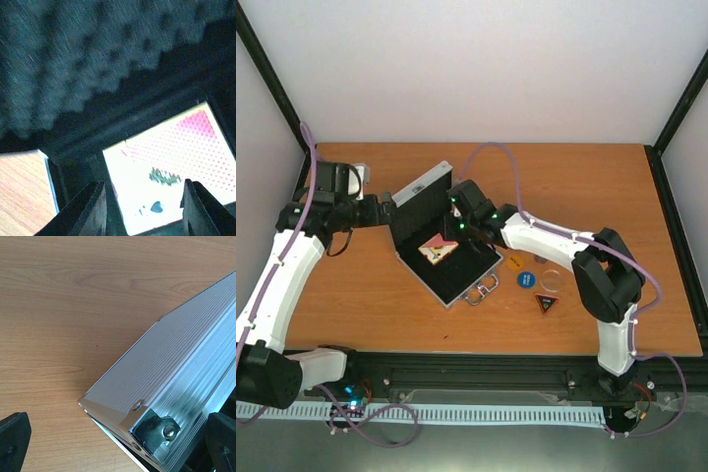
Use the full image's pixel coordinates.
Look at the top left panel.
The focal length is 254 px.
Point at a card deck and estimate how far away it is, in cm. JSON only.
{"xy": [183, 156], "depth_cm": 17.8}
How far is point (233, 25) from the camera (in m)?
0.149
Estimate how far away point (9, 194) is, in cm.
27.6
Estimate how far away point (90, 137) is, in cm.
20.1
